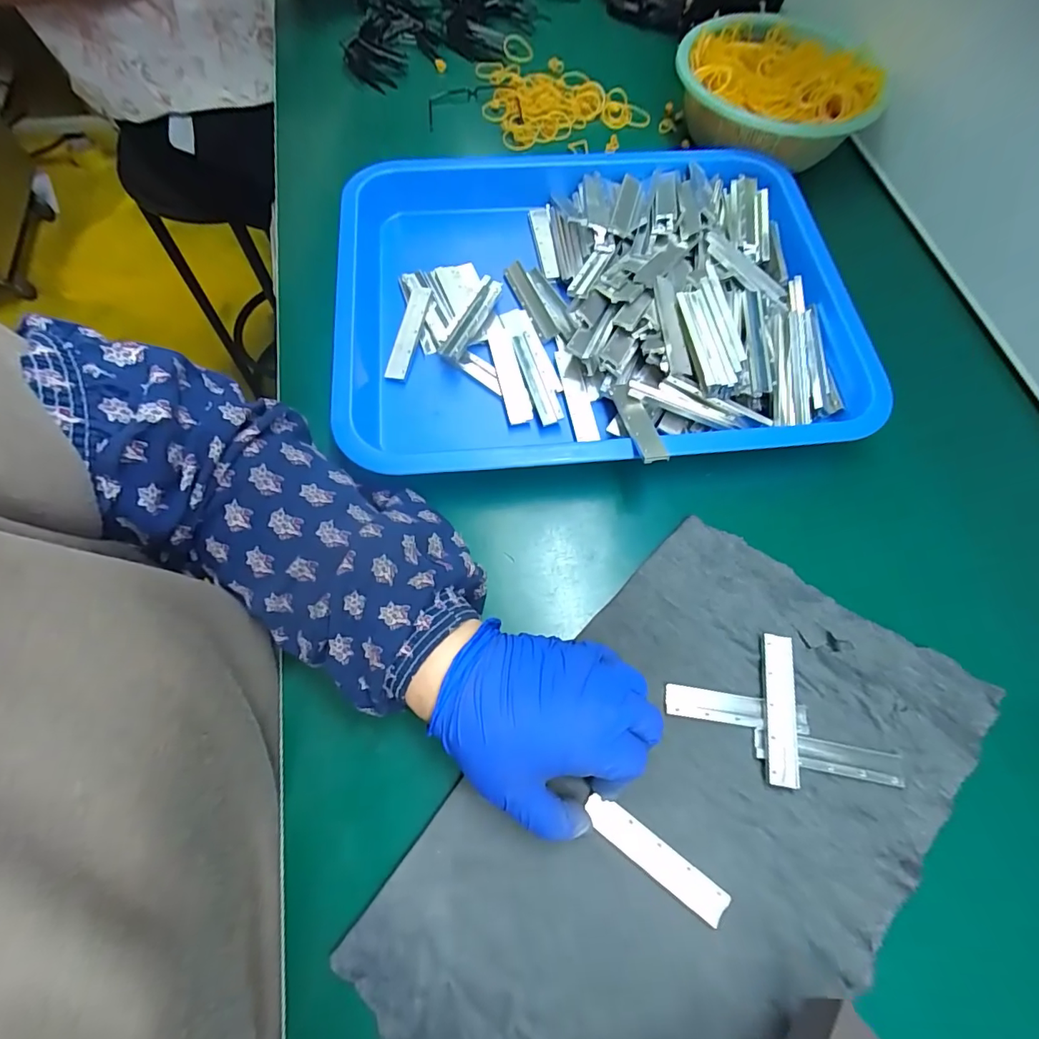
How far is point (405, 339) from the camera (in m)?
0.372
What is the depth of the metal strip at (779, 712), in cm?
29.0
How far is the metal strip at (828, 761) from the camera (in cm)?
28.1
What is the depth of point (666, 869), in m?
0.258
